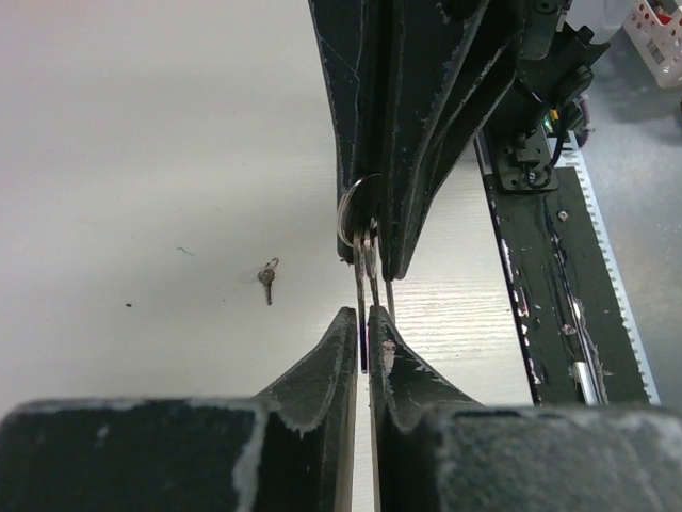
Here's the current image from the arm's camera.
Question: Please estimate how far the surface at <370, 322> lies from the surface at <656, 191>. Round it. Tell me briefly.
Answer: Straight line: 0.54m.

Question: Quick one: depth of the surface at <423, 89>? Round it. Tell me briefly.
Answer: About 0.10m from the camera.

Question: How far apart are the surface at <423, 89> and the surface at <645, 344> in real space, point to point? Round it. Tell me briefly.
Answer: Around 0.47m, point to point.

Question: Check whether the distance from the camera to the surface at <370, 322> exceeds 0.26m.
Answer: No.

Question: What's the camera depth reading for the surface at <645, 344>? Round it. Answer in a sentence.
Answer: The depth is 0.45m.

